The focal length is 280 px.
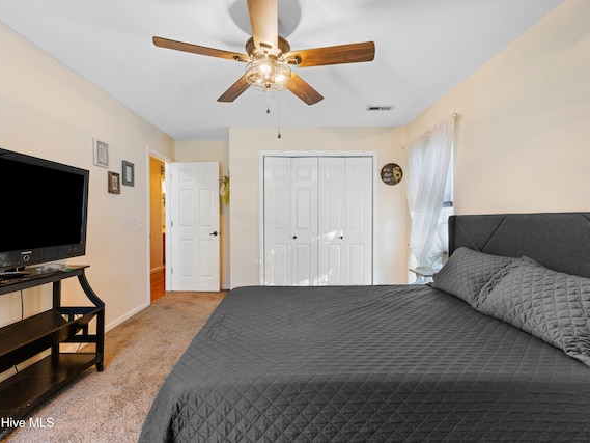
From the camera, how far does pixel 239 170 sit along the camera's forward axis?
3.93 meters

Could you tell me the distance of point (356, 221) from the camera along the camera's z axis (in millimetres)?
3929

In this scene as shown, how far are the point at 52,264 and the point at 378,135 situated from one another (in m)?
3.91

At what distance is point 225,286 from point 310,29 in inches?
146

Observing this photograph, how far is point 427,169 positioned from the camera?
307cm

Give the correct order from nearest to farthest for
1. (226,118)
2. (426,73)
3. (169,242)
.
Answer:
(426,73) → (226,118) → (169,242)

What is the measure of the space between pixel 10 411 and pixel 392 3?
3161 millimetres

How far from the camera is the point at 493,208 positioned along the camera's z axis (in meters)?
2.26

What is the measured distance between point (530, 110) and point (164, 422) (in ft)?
8.67

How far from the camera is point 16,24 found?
1828 mm

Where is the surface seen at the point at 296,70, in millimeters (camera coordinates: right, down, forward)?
(6, -1324, 2425)

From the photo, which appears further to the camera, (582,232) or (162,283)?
(162,283)

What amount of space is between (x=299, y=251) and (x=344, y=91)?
2112mm

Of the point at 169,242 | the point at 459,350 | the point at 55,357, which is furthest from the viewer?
the point at 169,242

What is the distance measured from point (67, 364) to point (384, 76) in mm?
3434

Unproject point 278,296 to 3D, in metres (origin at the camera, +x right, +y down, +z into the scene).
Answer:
(-0.12, 0.52, 1.93)

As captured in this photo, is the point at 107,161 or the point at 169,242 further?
the point at 169,242

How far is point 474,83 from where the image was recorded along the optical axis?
8.01 ft

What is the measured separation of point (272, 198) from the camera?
393 cm

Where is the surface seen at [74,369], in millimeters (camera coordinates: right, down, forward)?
(-1539, 1030, 1909)

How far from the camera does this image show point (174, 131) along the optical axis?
158 inches

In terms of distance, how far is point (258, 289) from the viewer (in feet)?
6.85

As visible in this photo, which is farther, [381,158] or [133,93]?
[381,158]
